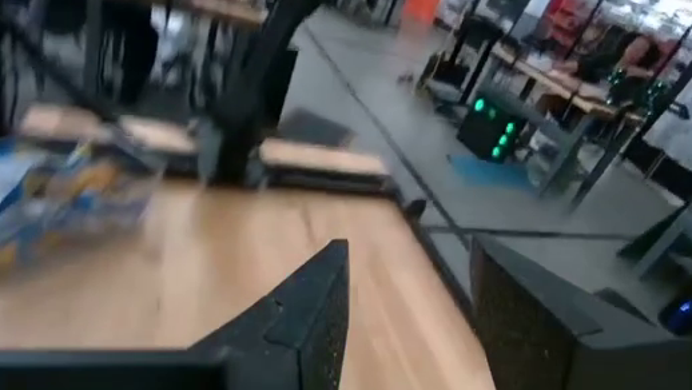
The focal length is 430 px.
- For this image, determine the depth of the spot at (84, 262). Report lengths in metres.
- 0.573 m.
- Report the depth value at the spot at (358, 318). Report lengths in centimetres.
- 63.5 cm.
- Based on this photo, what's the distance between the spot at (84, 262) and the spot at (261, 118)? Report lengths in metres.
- 0.349 m.
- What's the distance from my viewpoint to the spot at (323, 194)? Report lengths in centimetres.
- 85.1 cm.
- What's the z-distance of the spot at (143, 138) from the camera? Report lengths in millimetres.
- 780 mm.
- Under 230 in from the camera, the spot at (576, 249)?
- Yes.
